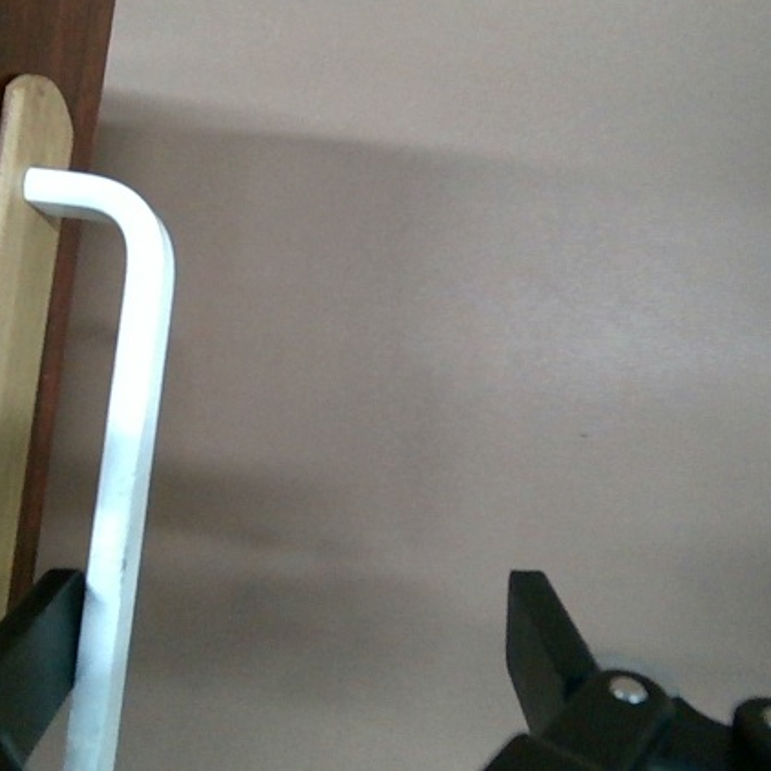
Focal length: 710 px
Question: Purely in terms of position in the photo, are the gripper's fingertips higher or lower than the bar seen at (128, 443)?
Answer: Lower.

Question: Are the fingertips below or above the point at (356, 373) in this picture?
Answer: Below.

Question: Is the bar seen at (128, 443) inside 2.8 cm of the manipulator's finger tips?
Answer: Nope.

